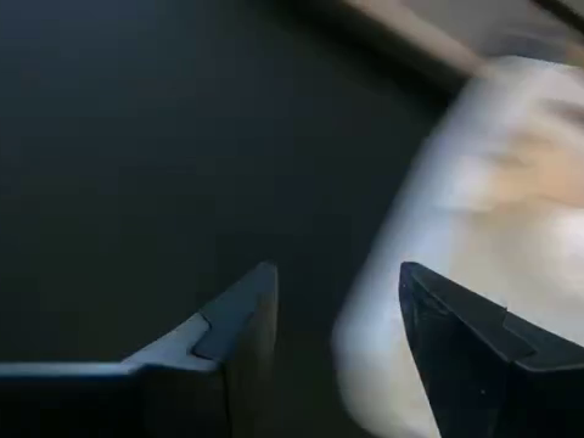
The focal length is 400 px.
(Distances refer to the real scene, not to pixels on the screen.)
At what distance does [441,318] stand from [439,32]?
291mm

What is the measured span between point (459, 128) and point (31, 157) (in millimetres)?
305

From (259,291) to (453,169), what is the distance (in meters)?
0.23

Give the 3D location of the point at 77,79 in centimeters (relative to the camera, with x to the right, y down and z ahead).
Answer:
(-15.2, -9.9, 28.9)

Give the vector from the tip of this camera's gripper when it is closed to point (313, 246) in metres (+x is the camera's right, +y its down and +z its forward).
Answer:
(-0.001, 0.000, 0.167)

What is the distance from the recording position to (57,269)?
0.27m

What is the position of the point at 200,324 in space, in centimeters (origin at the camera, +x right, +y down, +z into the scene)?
(-1.6, 1.9, 7.2)

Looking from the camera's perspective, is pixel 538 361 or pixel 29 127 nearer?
pixel 538 361

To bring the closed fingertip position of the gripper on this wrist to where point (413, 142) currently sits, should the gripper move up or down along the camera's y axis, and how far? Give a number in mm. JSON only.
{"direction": "up", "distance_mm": 76}

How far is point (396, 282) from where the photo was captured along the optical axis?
0.27m

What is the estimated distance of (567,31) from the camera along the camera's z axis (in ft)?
1.00

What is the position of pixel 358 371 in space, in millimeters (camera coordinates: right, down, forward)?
(44, 100, 258)

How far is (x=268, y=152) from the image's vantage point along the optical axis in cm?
28.7

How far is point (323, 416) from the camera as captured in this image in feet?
0.84

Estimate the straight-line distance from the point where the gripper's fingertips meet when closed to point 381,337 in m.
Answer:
0.17

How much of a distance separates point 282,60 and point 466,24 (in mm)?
148

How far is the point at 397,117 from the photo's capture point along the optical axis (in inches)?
11.63

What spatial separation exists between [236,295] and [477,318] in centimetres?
4.8

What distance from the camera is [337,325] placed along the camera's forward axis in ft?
0.88

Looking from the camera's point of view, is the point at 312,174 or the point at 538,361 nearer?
the point at 538,361

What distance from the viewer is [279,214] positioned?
279 mm

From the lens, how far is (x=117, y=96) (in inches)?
11.35

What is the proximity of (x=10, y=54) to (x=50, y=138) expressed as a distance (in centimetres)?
6.9

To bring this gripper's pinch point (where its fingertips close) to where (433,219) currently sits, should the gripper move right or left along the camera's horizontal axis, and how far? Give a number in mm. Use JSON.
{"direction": "right", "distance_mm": 83}
